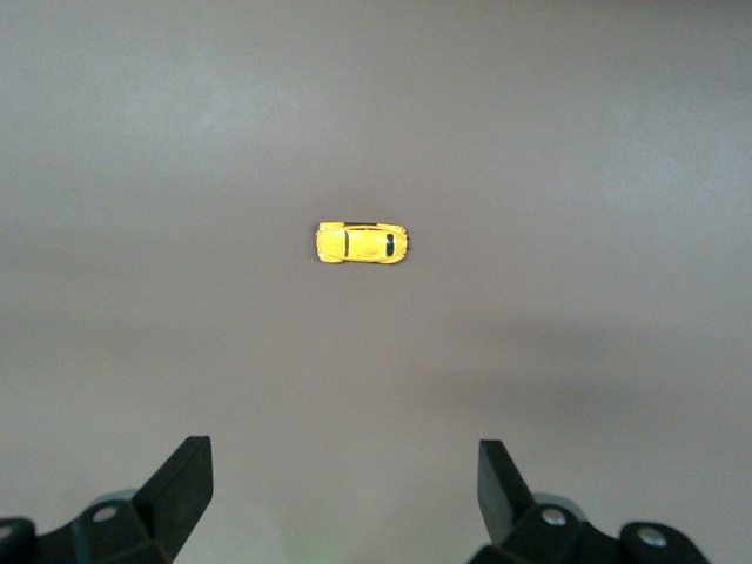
> Is the gripper lined up with the car to within 3 centimetres?
no
> Forward gap along the gripper's pointing direction between gripper tips and the car in cm? Reply in plain English.
Looking down the gripper's axis, the fingertips are behind the car by 36.2 centimetres.
